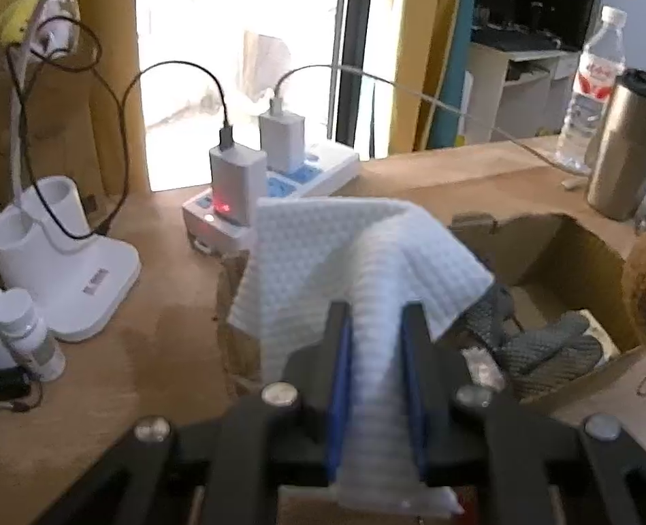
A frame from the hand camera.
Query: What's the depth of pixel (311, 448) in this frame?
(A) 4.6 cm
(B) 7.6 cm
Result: B
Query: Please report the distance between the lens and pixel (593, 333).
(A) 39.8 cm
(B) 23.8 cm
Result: B
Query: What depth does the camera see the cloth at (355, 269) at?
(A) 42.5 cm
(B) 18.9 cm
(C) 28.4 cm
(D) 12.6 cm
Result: D
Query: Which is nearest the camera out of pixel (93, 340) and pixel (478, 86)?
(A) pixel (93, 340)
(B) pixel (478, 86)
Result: A
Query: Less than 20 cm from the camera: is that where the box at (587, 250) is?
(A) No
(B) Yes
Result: A
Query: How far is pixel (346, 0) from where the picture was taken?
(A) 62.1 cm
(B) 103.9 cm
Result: B
